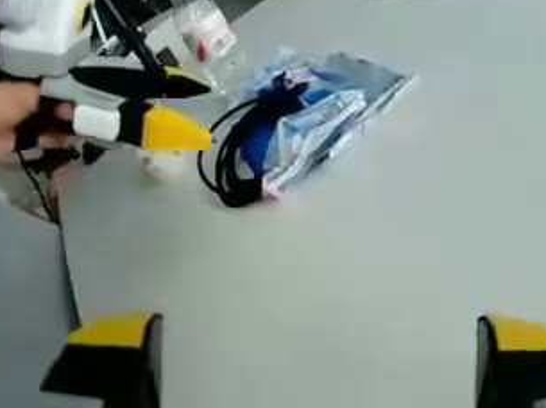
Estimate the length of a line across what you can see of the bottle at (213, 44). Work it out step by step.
Physical size ≈ 5.6 cm
Edge pixels: (194, 56), (233, 33)
Size in the image = √((233 - 194)² + (56 - 33)²) = 45 px
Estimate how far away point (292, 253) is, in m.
0.240
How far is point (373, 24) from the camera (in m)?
0.464
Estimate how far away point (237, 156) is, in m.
0.360
